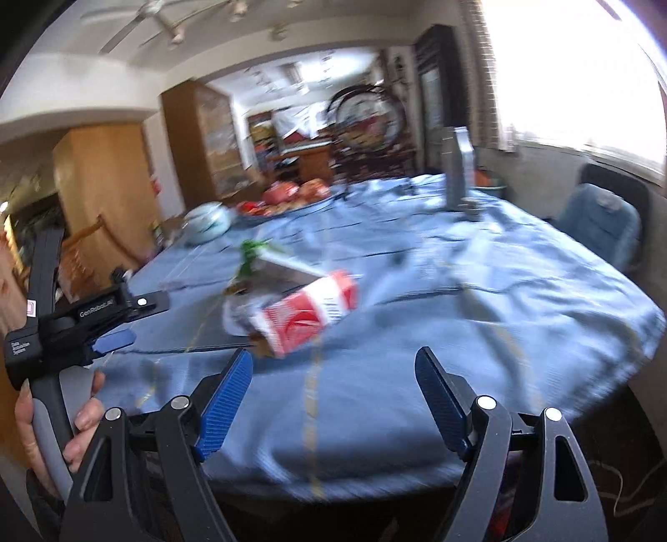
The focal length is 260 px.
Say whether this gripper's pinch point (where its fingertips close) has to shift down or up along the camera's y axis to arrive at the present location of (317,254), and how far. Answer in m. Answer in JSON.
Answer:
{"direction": "up", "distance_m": 0.083}

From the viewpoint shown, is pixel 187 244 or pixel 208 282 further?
pixel 187 244

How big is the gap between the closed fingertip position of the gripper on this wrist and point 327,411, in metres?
0.056

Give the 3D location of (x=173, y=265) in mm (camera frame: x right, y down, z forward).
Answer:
(-378, -41, 512)

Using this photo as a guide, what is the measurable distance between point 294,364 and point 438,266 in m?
0.216

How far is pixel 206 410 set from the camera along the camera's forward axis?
0.072 metres

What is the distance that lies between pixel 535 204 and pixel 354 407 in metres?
1.553

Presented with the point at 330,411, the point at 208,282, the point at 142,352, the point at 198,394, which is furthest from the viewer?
the point at 208,282

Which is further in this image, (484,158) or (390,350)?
(484,158)

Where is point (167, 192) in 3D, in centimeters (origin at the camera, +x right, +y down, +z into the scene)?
(-186.0, -100.4, 227.4)

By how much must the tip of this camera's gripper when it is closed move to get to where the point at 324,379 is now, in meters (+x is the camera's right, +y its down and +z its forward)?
(-0.010, 0.036, 0.054)

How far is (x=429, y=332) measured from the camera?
21.5 centimetres

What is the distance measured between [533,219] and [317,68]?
4212 millimetres

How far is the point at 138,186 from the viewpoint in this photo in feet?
6.205

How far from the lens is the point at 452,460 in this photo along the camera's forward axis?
120 mm

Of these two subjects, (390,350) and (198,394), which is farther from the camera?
(390,350)

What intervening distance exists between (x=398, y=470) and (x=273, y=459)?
7.7 centimetres

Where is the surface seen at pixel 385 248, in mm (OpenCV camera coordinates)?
(78, -54, 394)

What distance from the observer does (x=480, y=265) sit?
0.295 meters

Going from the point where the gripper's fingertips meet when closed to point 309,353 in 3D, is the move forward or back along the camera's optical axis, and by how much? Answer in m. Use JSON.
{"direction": "forward", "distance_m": 0.081}

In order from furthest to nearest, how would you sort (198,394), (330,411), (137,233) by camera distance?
(137,233) → (330,411) → (198,394)

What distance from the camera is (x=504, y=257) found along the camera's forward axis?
1.010 ft

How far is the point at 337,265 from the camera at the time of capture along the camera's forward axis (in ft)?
1.195

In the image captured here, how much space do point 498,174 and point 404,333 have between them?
1.718 metres

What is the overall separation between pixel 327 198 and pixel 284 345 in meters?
0.584

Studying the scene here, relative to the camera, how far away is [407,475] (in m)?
0.121

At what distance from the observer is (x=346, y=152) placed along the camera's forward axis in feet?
2.380
